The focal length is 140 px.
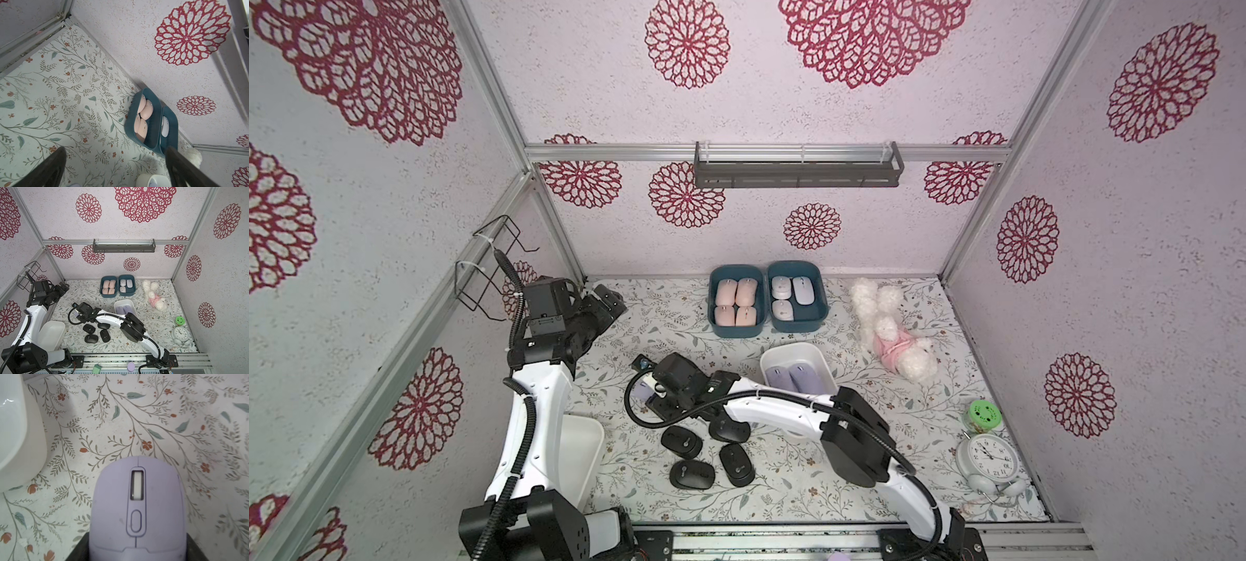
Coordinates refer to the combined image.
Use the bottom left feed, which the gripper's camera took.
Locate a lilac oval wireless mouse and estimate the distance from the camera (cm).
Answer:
(138, 512), 7.9 cm

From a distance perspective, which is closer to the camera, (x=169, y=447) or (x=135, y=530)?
(x=135, y=530)

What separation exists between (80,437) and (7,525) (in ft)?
0.45

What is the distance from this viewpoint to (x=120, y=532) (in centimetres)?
7.7

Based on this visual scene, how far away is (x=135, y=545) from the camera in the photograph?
0.244 feet

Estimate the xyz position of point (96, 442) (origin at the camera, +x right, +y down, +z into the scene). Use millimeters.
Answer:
(-41, -35, 218)

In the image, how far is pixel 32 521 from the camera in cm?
18.9

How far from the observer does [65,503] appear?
193 mm

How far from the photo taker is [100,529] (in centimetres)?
8.2

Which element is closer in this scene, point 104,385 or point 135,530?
point 135,530

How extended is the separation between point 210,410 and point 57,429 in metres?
0.25

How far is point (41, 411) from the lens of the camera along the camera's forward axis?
0.781 ft

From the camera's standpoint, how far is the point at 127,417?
0.750ft

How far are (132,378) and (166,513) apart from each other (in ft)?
0.80

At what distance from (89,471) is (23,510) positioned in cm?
9.1

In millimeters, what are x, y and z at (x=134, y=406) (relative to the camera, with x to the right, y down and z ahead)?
(17, -95, 234)

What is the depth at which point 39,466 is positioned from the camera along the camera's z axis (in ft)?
0.64
